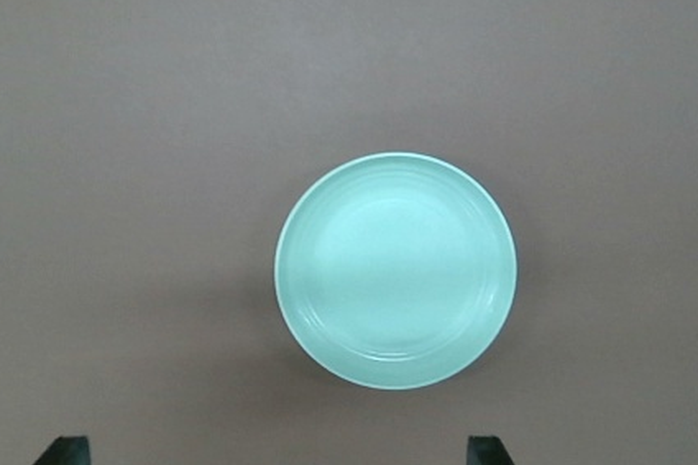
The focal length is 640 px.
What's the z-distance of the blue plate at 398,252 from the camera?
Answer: About 54.0 centimetres.
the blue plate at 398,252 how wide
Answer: About 19.7 centimetres.
